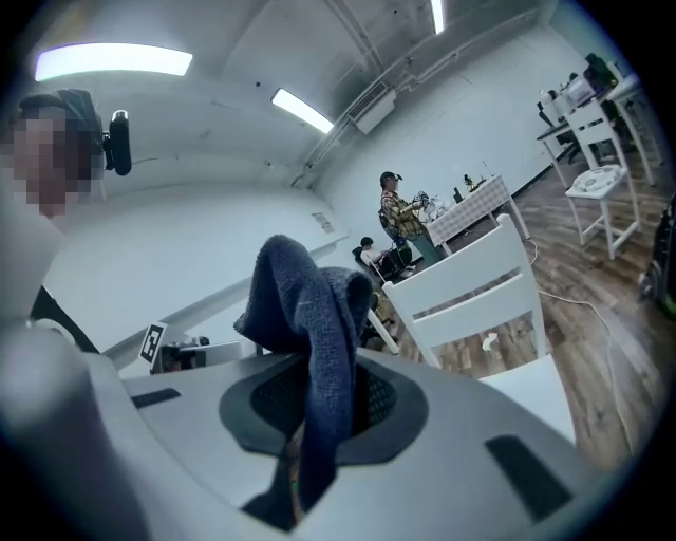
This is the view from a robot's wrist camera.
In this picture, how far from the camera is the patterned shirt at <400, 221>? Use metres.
About 1.74 m
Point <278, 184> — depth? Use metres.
About 2.89 m
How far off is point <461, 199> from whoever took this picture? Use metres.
About 1.36 m
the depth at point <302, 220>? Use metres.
About 2.80 m
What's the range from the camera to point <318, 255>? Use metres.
About 2.76 m
